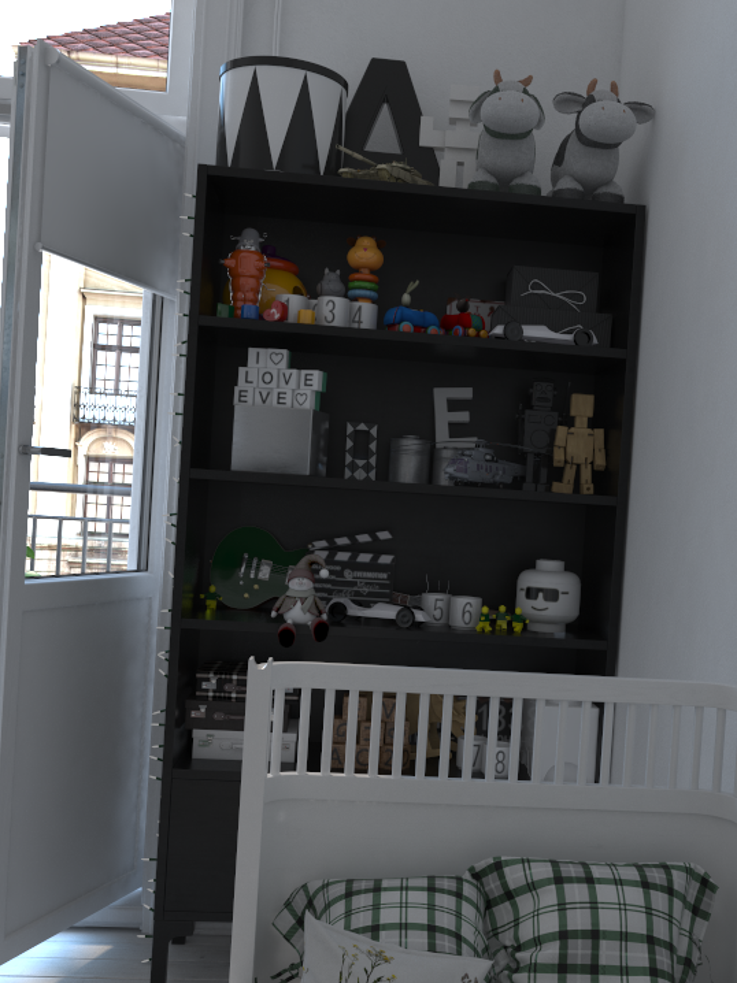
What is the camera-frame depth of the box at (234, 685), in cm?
263.5
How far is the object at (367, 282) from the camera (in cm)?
257.0
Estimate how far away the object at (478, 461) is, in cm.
263.6
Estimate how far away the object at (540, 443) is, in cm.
270.0
